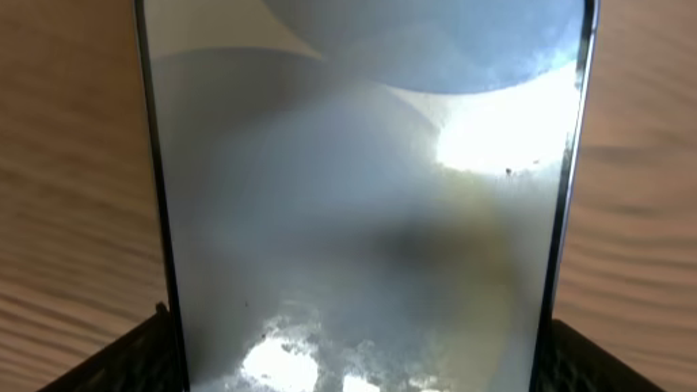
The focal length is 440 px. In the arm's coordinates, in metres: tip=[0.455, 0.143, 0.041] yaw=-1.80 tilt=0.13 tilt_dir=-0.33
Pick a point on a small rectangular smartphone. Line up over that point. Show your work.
Small rectangular smartphone: at (366, 71)
Where the gripper would land: (361, 338)
Gap right in the image: about 0.000 m
Gap up in the image: about 0.057 m
Image right, in the arm's axes = (cos(yaw), sin(yaw)) = (cos(-1.80), sin(-1.80)) = (-0.227, -0.974)
Image up, in the arm's axes = (-sin(yaw), cos(yaw)) = (0.974, -0.227)
Move = gap right * image right + gap up * image up = 0.000 * (-0.227, -0.974) + 0.057 * (0.974, -0.227) = (0.056, -0.013) m
New position = tip + move = (0.455, 0.143) + (0.056, -0.013) = (0.511, 0.130) m
Distance to move = sqrt(0.056^2 + (-0.013)^2) = 0.057 m
Lined up already (within 0.02 m)? 0.057 >= 0.02, so no
